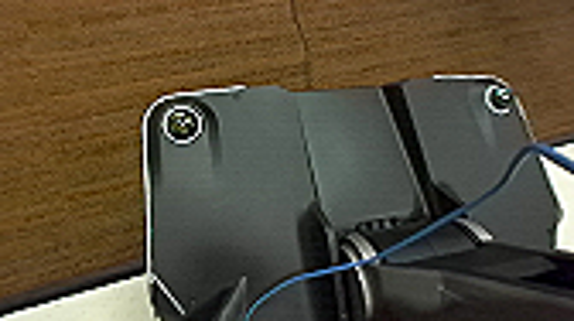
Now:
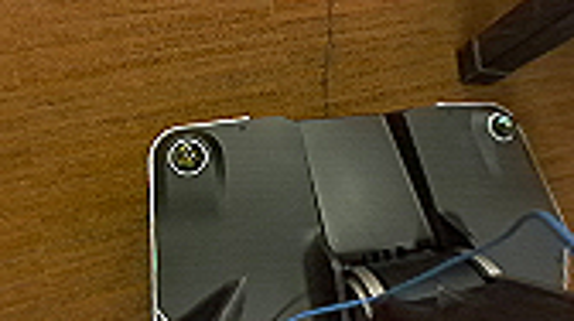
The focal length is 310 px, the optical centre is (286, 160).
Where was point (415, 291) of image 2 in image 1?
[406, 254]
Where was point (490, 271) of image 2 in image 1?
[480, 236]
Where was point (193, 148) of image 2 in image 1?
[186, 115]
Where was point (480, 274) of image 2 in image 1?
[470, 239]
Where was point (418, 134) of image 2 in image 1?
[415, 106]
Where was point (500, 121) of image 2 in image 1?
[497, 93]
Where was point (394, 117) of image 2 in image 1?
[391, 90]
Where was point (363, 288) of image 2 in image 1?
[356, 253]
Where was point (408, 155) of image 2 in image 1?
[404, 128]
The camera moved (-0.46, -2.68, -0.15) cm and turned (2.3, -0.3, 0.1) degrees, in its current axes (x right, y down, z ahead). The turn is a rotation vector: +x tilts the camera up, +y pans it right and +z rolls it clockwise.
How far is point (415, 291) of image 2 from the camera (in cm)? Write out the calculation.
Match in image 1: (406, 254)
Lens distortion: small
With the camera's turn undone = (406, 254) rotated by (-2.3, 0.3, -0.1) degrees = (410, 268)
Parallax in y = 268 - 291 = -23 px
Pixels from centre = 268 - 160 = 108 px
Depth = (focal length * move down - pixels from centre * move ahead) / parallax = (310 * (-2.68) - 108 * (-0.15)) / (-23) = (-830.8 - (-16.2)) / (-23) = -814.6 / (-23) = 35.4 cm
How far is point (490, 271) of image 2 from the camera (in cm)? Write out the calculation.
Match in image 1: (480, 236)
Lens distortion: small
With the camera's turn undone = (480, 236) rotated by (-2.3, 0.3, -0.1) degrees = (485, 249)
Parallax in y = 249 - 271 = -22 px
Pixels from centre = 249 - 160 = 89 px
Depth = (focal length * move down - pixels from centre * move ahead) / parallax = (310 * (-2.68) - 89 * (-0.15)) / (-22) = (-830.8 - (-13.35)) / (-22) = -817.45 / (-22) = 37.2 cm
